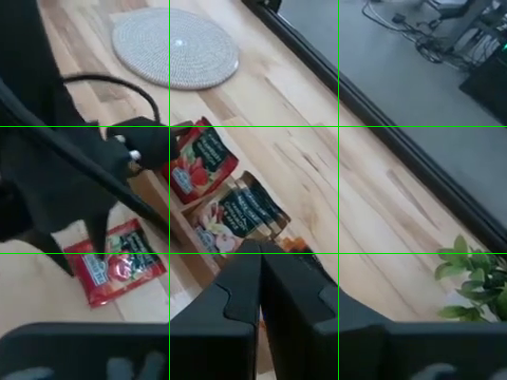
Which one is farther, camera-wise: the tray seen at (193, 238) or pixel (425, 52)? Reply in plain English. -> Pixel (425, 52) is more distant.
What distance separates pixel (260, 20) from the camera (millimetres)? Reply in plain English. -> Roughly 651 millimeters.
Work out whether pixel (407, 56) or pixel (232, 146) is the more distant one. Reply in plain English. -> The farther one is pixel (407, 56).
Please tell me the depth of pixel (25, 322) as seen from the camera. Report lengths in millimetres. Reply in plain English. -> Somewhere near 268 millimeters.
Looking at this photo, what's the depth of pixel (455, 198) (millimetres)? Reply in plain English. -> Looks like 503 millimeters.
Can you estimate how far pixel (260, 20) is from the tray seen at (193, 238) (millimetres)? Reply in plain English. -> About 504 millimeters apart.
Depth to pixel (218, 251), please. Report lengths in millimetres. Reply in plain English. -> Roughly 324 millimeters from the viewpoint.
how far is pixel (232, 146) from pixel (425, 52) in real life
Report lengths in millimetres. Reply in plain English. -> The distance is about 2809 millimeters.
